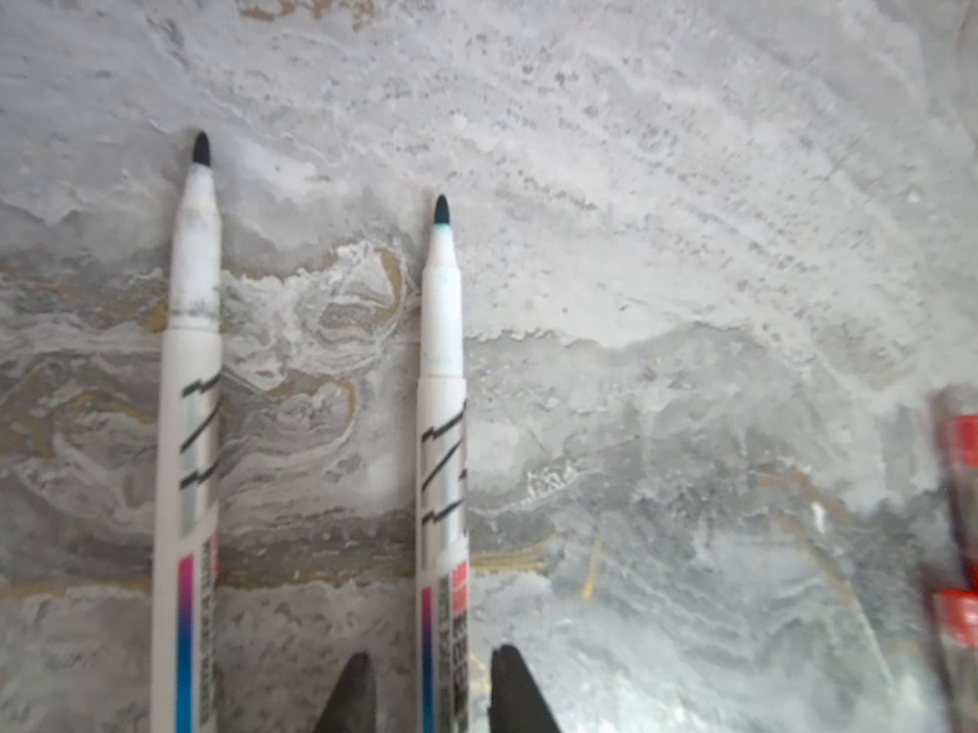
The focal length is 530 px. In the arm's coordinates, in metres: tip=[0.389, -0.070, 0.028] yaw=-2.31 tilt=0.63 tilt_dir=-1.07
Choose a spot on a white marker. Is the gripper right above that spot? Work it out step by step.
White marker: pixel (441, 396)
Spot straight below the gripper: (434, 670)
Gap right in the image ≈ 0.002 m
Gap up in the image ≈ 0.047 m
Image right, in the arm's axes = (cos(yaw), sin(yaw)) = (cos(-2.31), sin(-2.31)) = (-0.674, -0.739)
Image up, in the arm's axes = (-sin(yaw), cos(yaw)) = (0.739, -0.674)
Move = gap right · image right + gap up · image up = 0.002 · (-0.674, -0.739) + 0.047 · (0.739, -0.674) = (0.033, -0.033) m
Target = tip + move = (0.389, -0.070) + (0.033, -0.033) = (0.422, -0.103) m
Distance to move = √(0.033² + (-0.033)²) = 0.047 m
Lined up (within 0.02 m)? 0.047 ≥ 0.02, so no
